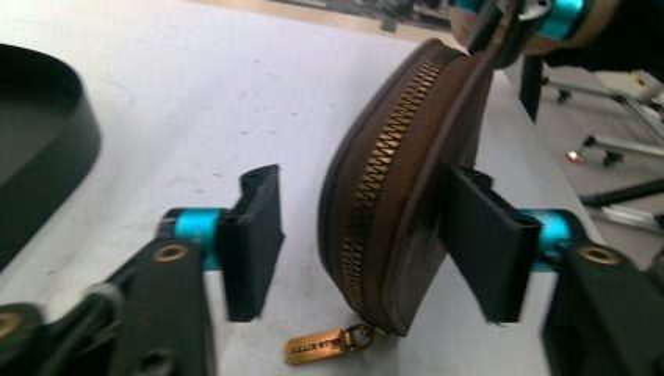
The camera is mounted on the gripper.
Input: How far off is the brass pull tag at column 318, row 347 from whoever took this picture, in inches? Digits only.
Output: 5.0
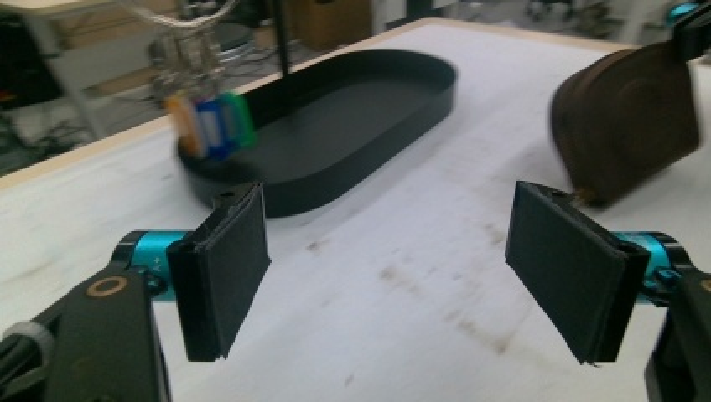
Input: How far off is the pouch at column 629, row 118 from whoever took this picture, in inches? Digits only.
Output: 9.1
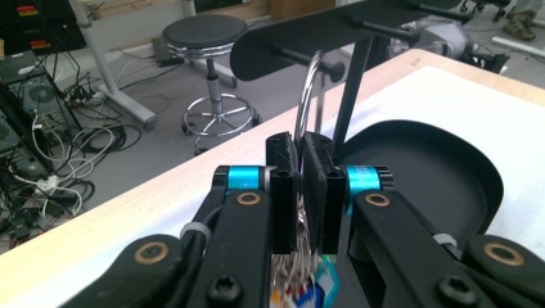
Input: How far off is the spot at pixel column 145, row 127 from whoever took this picture, in inches? Digits only.
Output: 54.3
